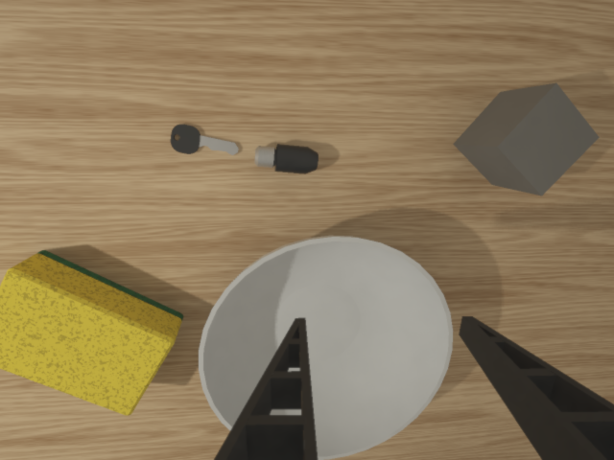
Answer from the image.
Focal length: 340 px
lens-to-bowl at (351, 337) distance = 28.1 centimeters.
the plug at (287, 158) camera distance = 22.0 centimeters.
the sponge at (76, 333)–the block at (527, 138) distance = 30.2 centimeters.
